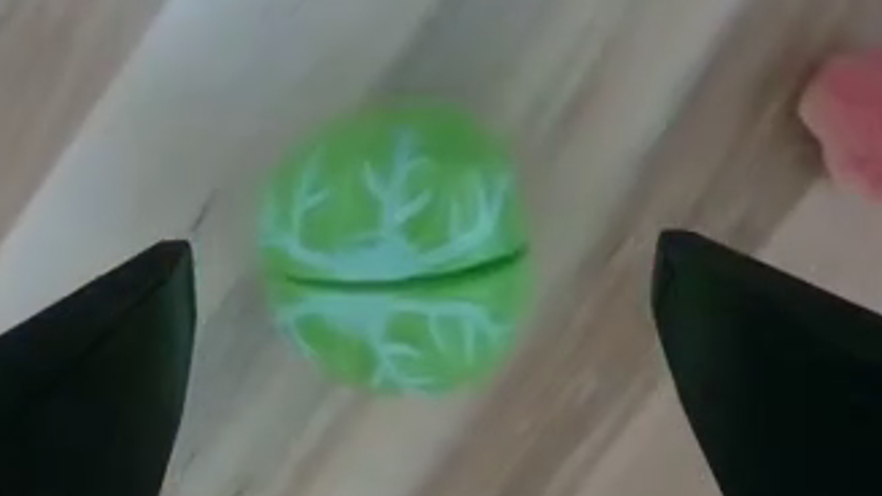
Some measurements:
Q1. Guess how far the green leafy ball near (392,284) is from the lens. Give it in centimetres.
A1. 14.5 cm.

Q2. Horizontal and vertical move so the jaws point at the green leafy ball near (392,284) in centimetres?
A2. 0.2 cm left, 1.9 cm down.

